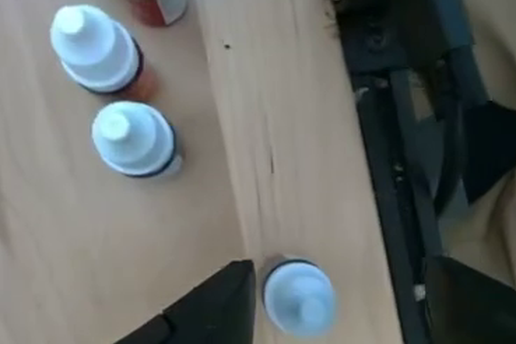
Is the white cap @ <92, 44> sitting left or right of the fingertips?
left
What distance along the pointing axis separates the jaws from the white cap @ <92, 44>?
7 millimeters
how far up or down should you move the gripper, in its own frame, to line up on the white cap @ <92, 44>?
up by 52 millimeters
